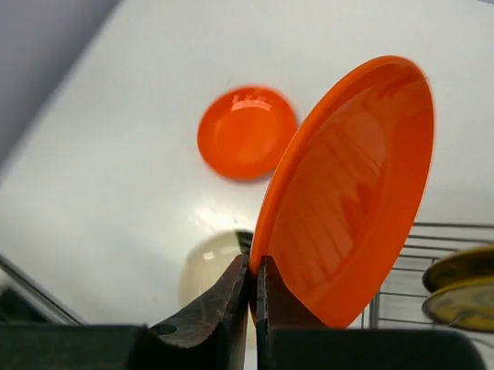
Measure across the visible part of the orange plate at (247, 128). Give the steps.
Physical size ≈ 15.0 cm
Edges: (221, 174), (268, 88)
Size in the image = √((268 - 221)² + (174 - 88)²) = 98 px
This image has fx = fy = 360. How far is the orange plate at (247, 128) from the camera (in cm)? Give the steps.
Depth = focal length · physical size / size in the image = 360 · 15.0 / 98 = 55.1 cm
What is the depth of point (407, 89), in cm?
17.8
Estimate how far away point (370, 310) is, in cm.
44.3
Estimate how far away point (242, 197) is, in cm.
52.9
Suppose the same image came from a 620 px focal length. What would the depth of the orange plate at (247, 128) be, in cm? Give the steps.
Depth = focal length · physical size / size in the image = 620 · 15.0 / 98 = 94.9 cm
